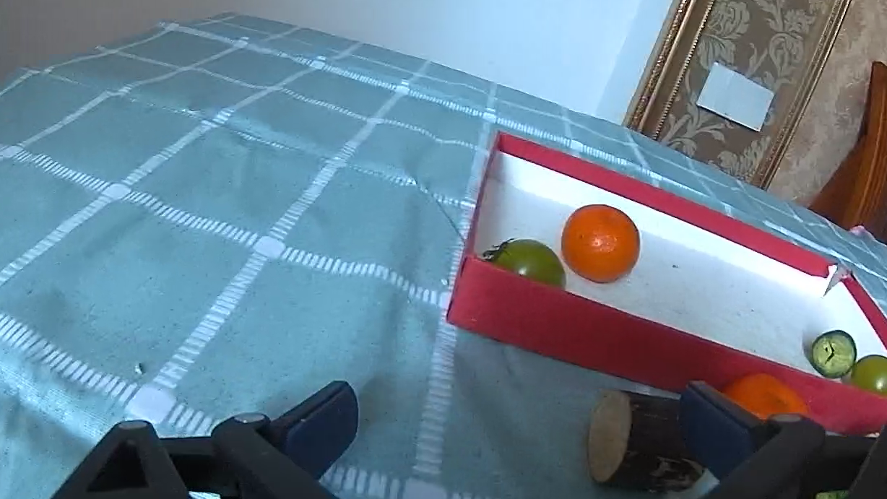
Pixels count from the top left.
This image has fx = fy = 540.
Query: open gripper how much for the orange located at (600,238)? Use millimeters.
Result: The estimated width of the orange located at (600,238) is 43 mm.
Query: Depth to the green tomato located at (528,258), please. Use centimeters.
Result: In camera coordinates, the green tomato located at (528,258) has a depth of 23.0 cm.
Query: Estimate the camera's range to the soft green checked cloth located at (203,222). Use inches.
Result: In this image, the depth of the soft green checked cloth located at (203,222) is roughly 8.6 in.
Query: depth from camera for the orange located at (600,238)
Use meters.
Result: The orange located at (600,238) has a depth from the camera of 0.280 m.
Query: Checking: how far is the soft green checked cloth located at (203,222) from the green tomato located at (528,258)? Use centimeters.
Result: The real-world distance between the soft green checked cloth located at (203,222) and the green tomato located at (528,258) is approximately 15.1 cm.
